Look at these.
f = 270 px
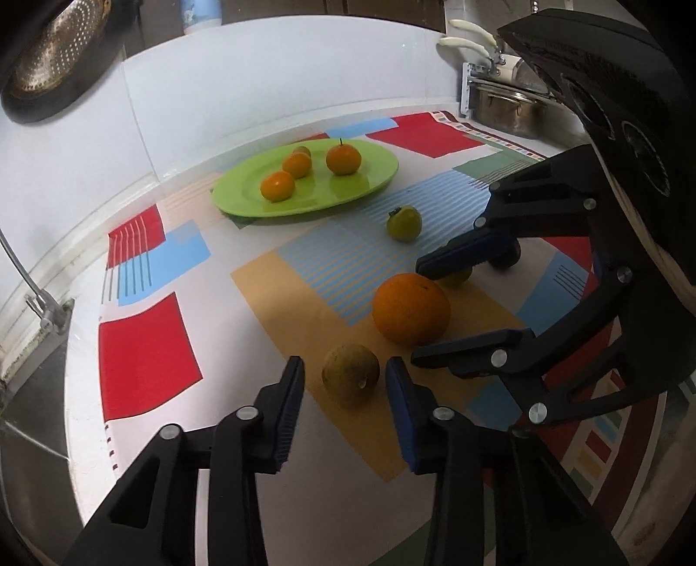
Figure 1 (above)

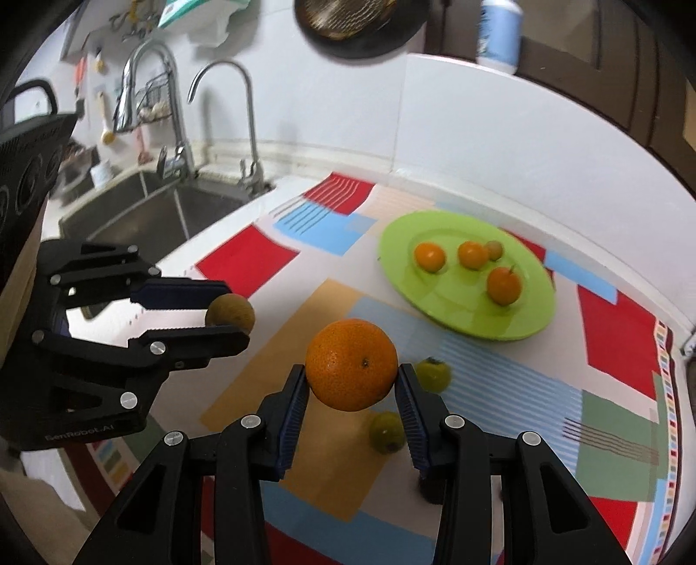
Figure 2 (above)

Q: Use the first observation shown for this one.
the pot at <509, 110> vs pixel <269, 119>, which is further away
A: the pot at <509, 110>
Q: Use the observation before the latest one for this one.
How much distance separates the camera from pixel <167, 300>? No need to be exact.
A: 19 centimeters
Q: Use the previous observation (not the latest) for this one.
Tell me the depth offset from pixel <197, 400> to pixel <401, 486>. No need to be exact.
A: -3 centimeters
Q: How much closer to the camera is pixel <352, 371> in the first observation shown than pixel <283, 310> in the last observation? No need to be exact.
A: 13 centimeters
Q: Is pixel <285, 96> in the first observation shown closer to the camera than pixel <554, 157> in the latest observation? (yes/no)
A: no
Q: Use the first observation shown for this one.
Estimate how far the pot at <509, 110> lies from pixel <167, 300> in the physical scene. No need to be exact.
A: 73 centimeters
